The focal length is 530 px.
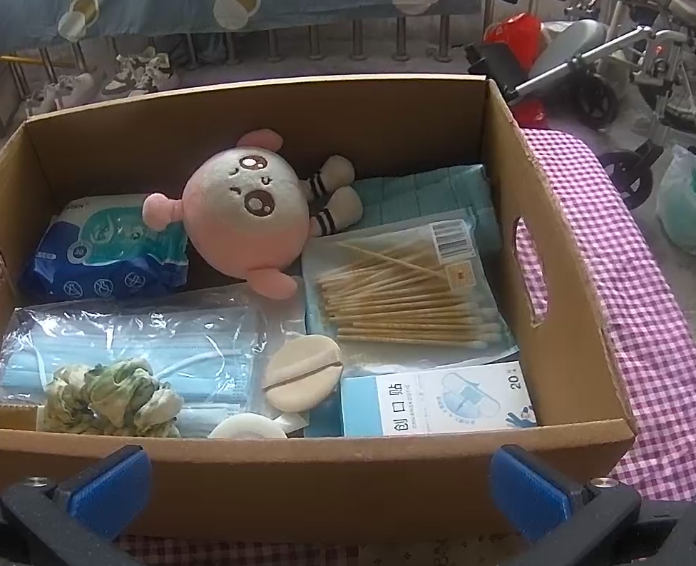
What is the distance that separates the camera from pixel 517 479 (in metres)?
0.11

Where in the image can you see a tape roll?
(248, 427)

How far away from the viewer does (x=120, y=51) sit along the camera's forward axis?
159.8cm

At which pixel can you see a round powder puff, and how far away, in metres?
[301, 372], 0.302 metres

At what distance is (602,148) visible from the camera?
129.7cm

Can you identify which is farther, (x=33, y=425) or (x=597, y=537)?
(x=33, y=425)

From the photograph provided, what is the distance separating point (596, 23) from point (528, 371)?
0.93 metres

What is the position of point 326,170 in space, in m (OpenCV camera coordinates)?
(-0.015, -0.081, 0.383)

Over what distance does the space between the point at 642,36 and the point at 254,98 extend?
84.3 centimetres

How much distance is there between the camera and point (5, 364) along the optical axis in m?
0.30

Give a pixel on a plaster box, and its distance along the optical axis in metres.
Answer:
[434,404], 0.280 metres

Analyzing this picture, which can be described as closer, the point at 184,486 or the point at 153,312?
the point at 184,486

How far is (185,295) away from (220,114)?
13.3 cm

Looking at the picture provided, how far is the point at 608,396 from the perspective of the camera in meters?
0.19

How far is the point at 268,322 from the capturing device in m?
0.34

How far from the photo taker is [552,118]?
4.563 feet

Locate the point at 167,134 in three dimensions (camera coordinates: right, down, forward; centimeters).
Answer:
(-13.3, -11.3, 37.5)

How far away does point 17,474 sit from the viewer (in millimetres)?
180

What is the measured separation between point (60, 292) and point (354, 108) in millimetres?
248

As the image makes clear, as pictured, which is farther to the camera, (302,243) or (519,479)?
(302,243)
